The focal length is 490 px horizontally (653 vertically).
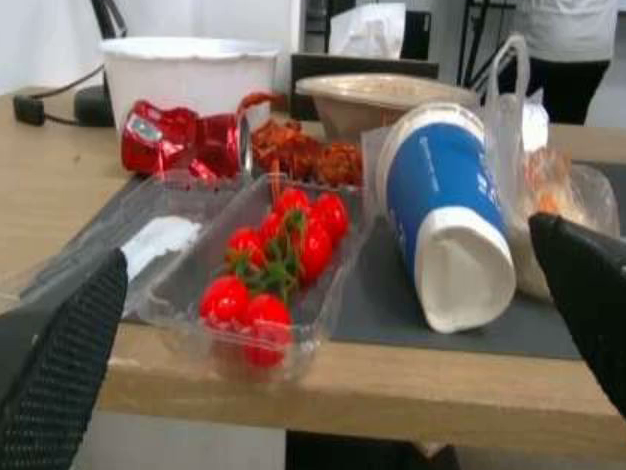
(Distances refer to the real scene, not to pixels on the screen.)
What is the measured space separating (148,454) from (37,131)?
64.3cm

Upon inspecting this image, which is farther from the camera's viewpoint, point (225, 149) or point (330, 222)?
point (225, 149)

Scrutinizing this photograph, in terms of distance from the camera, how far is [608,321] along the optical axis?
9.3 centimetres

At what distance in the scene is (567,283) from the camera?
10.7 cm

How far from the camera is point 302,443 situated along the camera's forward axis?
1.198m

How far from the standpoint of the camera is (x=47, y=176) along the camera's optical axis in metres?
0.464

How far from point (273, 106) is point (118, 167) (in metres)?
0.346

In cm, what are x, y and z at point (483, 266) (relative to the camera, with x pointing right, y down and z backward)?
(9.5, 1.3, -27.6)

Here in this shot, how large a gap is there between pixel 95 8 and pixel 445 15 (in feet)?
7.669

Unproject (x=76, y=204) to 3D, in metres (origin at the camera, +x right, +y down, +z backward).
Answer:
(-0.206, -0.020, -0.413)

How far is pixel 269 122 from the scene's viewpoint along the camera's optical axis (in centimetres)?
55.0

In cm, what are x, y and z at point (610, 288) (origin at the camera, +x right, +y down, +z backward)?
(5.5, 0.7, -9.2)

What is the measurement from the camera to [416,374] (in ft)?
0.853

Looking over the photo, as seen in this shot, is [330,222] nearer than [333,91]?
Yes

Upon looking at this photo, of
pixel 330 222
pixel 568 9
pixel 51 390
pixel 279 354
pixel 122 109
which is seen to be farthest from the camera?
pixel 568 9

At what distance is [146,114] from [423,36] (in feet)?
7.882

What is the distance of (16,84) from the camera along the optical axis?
83.3 centimetres

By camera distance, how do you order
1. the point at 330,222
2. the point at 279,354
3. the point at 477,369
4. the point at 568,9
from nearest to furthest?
the point at 279,354, the point at 477,369, the point at 330,222, the point at 568,9

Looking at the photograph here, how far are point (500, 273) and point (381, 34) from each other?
0.551 meters

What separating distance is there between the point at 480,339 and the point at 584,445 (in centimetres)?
6.2

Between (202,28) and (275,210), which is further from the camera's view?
(202,28)

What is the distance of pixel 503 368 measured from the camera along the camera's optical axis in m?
0.266

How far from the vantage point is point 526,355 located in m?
0.276
